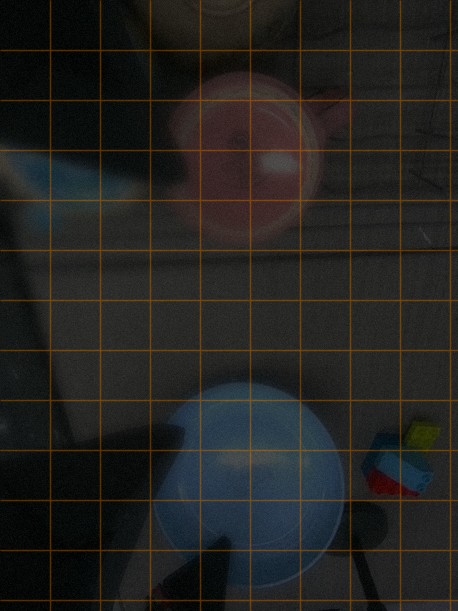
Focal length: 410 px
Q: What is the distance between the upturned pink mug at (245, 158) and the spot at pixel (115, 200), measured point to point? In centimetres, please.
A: 7.5 centimetres or so.
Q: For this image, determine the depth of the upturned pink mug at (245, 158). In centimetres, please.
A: Maybe 21.3 centimetres.
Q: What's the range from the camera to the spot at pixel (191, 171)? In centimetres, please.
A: 21.0 centimetres, roughly.
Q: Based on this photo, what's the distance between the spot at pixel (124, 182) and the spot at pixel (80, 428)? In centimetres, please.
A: About 35.0 centimetres, straight-line.
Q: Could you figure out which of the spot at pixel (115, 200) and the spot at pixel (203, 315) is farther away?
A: The spot at pixel (203, 315) is more distant.
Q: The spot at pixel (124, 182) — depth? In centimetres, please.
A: Depth: 21.7 centimetres.
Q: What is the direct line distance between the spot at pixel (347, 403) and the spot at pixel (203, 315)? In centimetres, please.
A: I'd say 20.5 centimetres.
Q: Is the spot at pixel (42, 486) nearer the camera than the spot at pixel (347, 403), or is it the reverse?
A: The spot at pixel (42, 486) is in front.
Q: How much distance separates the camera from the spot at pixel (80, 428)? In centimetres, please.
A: Looks like 47.3 centimetres.
